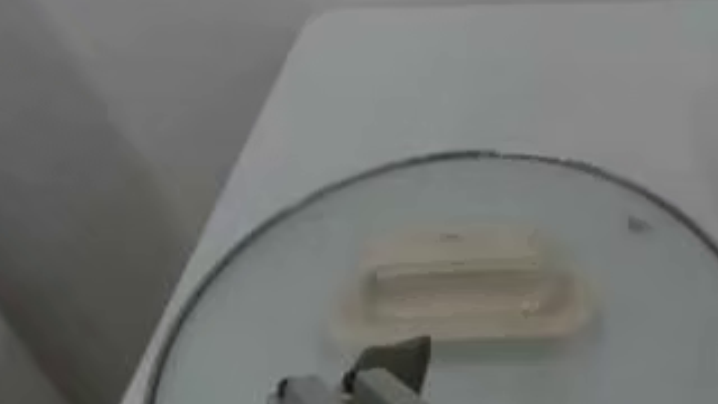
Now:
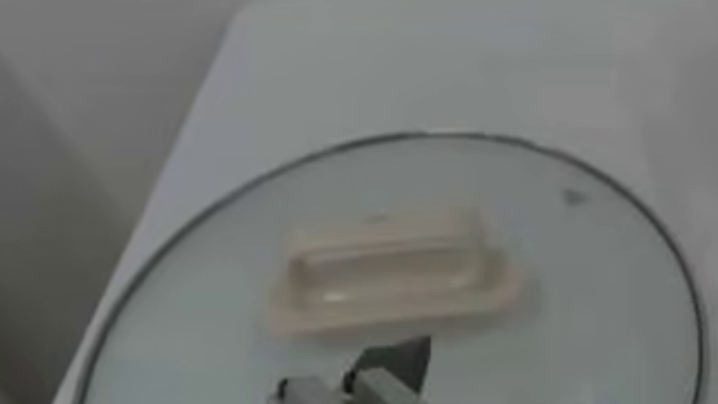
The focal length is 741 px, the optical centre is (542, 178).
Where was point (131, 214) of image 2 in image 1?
[187, 215]
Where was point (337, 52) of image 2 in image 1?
[403, 68]
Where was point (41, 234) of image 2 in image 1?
[99, 230]
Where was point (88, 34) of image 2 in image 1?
[162, 39]
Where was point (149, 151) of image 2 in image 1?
[209, 155]
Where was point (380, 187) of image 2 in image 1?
[445, 204]
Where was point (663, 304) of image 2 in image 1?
out of view
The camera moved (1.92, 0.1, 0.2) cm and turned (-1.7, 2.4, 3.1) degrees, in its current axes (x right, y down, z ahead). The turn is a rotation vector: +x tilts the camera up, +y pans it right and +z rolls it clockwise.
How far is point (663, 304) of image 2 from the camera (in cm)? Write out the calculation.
In image 1: out of view, so can't triangulate
Depth ≈ 34.9 cm
